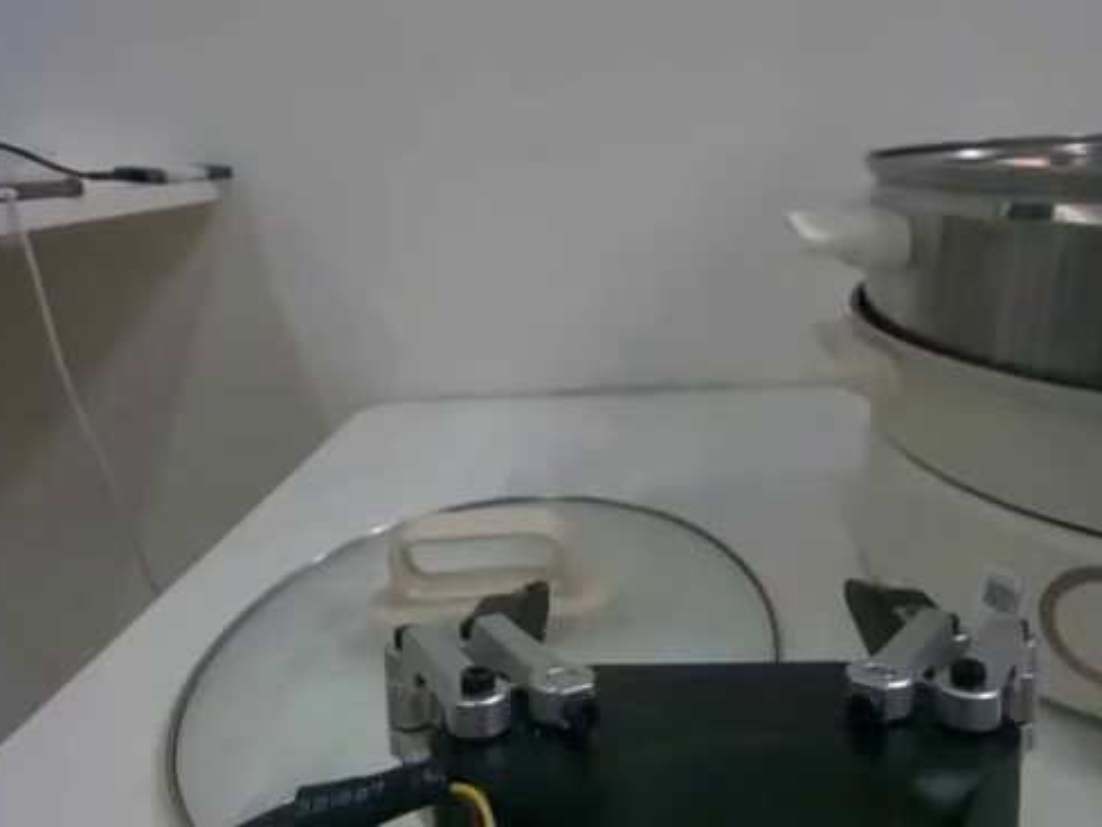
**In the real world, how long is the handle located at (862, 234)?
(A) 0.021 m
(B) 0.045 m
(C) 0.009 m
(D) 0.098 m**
(B)

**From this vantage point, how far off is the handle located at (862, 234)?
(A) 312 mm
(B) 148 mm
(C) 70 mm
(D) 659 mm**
(A)

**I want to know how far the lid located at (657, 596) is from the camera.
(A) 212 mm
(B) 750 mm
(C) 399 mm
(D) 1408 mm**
(C)

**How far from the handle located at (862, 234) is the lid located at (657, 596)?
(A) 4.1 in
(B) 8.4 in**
(B)

